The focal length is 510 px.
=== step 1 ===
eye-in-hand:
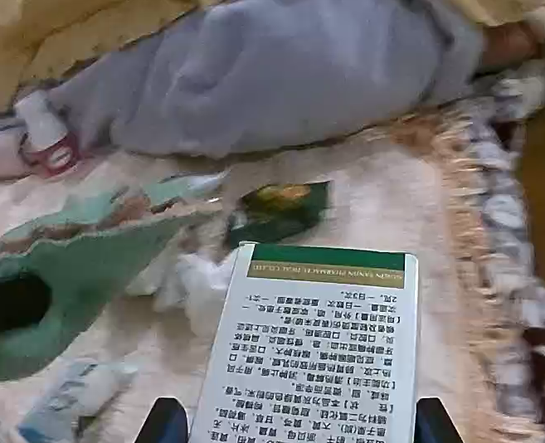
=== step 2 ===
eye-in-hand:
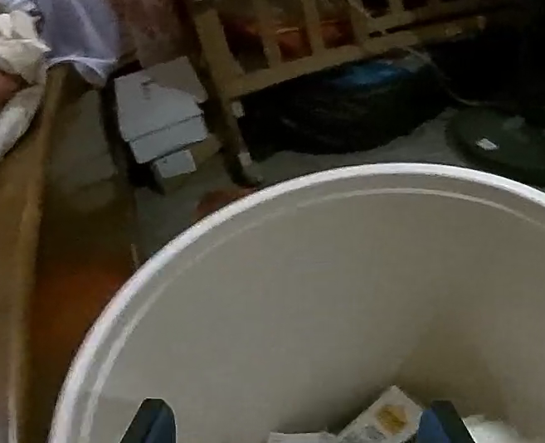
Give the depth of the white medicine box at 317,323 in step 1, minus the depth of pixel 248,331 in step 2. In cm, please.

-17.6 cm.

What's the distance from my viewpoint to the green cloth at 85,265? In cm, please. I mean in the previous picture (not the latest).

17.2 cm.

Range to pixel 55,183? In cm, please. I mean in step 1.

57.0 cm.

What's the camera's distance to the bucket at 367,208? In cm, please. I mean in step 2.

27.5 cm.

